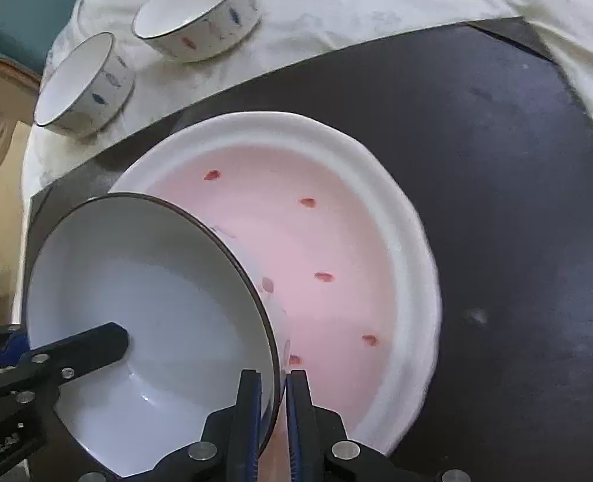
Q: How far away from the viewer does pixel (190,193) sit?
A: approximately 7.7 inches
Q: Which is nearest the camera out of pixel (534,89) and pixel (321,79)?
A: pixel (534,89)
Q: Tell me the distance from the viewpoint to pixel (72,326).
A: approximately 5.6 inches
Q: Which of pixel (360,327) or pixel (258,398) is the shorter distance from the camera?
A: pixel (258,398)
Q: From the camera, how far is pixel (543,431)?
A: approximately 4.7 inches
